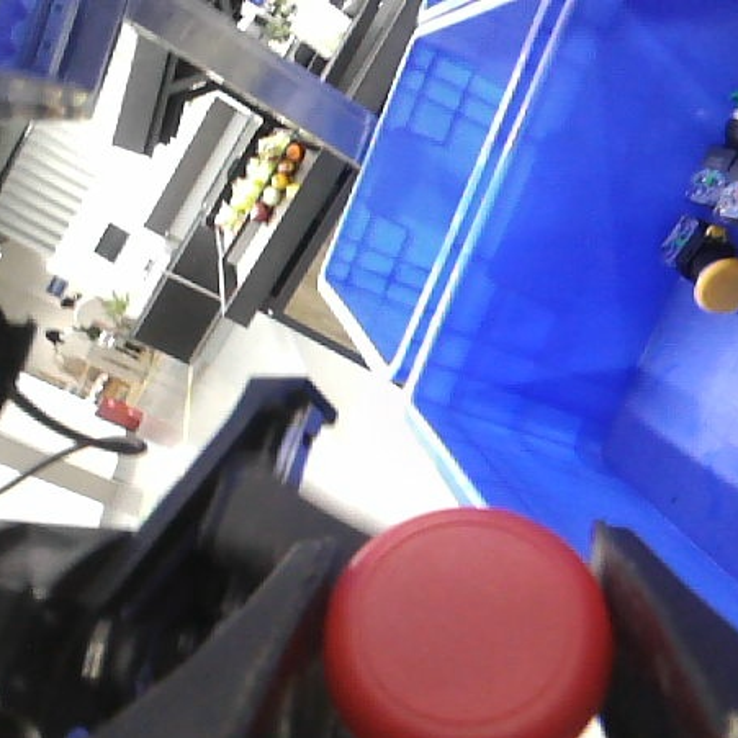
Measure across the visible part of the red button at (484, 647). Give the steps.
True size ≈ 3.8 cm
Edge pixels: (326, 647), (611, 647)
Apparent size = 611 - 326 = 285 px
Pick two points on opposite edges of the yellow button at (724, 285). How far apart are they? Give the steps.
True size ≈ 3.4 cm
Edge pixels: (724, 259), (724, 311)
Apparent size = 311 - 259 = 52 px
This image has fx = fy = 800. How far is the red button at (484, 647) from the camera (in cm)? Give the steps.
Distance from the camera = focal length · true size / apparent size = 800 · 3.8 / 285 = 10.7 cm
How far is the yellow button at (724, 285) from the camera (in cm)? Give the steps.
Distance from the camera = focal length · true size / apparent size = 800 · 3.4 / 52 = 52.3 cm
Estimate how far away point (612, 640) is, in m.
0.107
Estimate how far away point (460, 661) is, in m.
0.106
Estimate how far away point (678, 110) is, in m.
0.554
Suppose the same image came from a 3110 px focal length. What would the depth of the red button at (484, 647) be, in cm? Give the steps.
Distance from the camera = focal length · true size / apparent size = 3110 · 3.8 / 285 = 41.5 cm
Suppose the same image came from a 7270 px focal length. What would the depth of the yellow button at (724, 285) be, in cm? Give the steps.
Distance from the camera = focal length · true size / apparent size = 7270 · 3.4 / 52 = 475.3 cm
